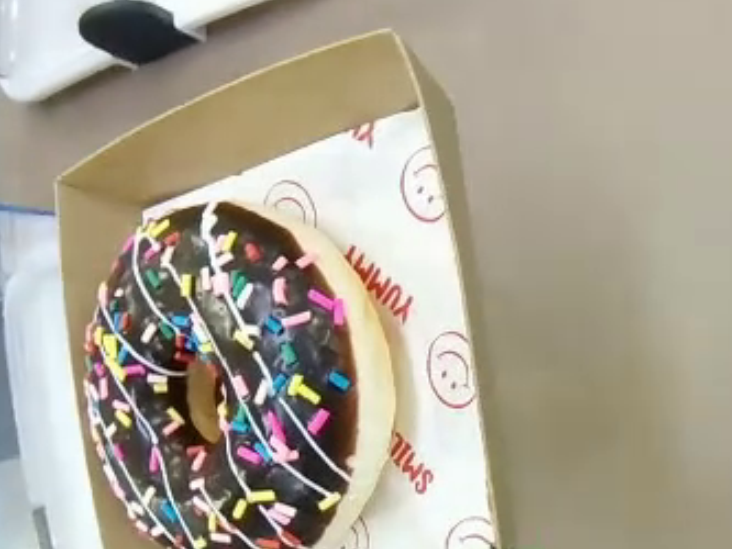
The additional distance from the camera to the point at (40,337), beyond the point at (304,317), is 8.9 inches.
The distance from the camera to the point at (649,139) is 14.9 inches.
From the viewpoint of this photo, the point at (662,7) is 14.8 inches away.
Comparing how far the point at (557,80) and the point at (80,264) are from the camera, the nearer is the point at (80,264).
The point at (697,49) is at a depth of 14.5 inches.
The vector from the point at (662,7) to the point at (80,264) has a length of 12.2 inches.
